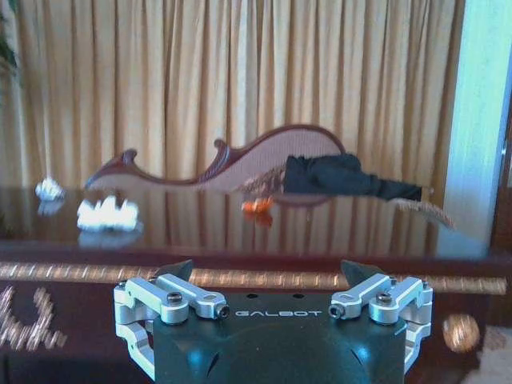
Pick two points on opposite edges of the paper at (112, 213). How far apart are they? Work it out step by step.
Real span ≈ 8.0 cm
Opposite edges: (77, 213), (138, 213)
Span in the image = 138 − 77 = 61 px
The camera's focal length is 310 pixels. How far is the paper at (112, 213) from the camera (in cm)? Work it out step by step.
Distance = focal length × real span / span in the image = 310 × 8.0 / 61 = 40.7 cm
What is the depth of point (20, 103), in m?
2.32
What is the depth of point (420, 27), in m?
2.34
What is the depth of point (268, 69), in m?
2.38
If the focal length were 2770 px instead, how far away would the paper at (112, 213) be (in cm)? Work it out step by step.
Distance = focal length × real span / span in the image = 2770 × 8.0 / 61 = 363.3 cm
